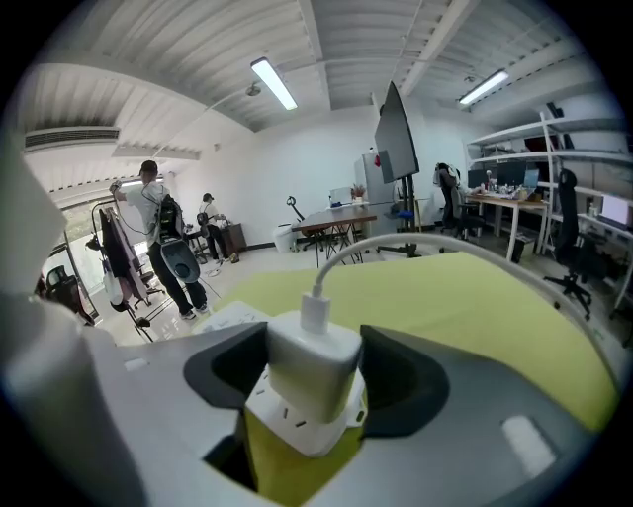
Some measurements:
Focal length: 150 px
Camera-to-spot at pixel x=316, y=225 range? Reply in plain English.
Roughly 1.02 meters from the viewpoint.
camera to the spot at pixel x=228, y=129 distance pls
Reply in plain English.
About 2.43 meters.
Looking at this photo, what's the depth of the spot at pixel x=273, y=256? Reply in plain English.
It's 2.97 meters away.
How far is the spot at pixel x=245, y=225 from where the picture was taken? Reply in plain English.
3.57 meters, roughly.
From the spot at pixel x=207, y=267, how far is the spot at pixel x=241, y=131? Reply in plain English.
roughly 3.31 meters
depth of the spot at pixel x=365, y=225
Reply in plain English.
Somewhere near 2.76 meters.
